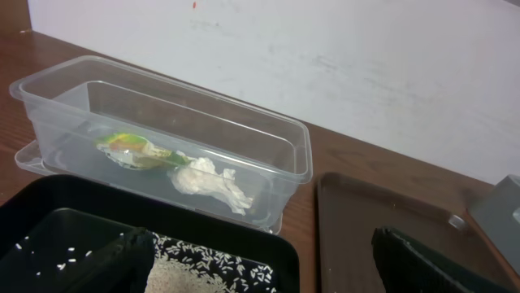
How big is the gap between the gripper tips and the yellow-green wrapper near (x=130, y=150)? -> I estimate 23.9 centimetres.
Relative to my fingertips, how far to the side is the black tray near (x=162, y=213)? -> Looks like 10.3 centimetres to the left.
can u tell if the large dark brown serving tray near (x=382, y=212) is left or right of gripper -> The answer is right.
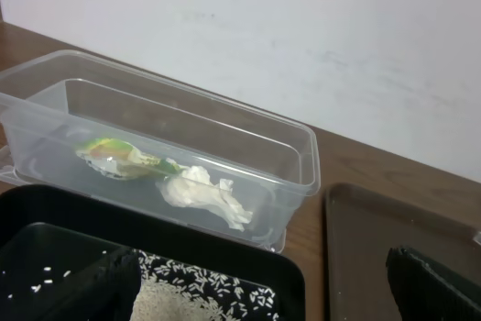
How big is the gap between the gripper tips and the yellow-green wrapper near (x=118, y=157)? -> I estimate 23.7 centimetres.
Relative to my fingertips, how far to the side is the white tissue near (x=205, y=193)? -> Looks like 5.8 centimetres to the left.
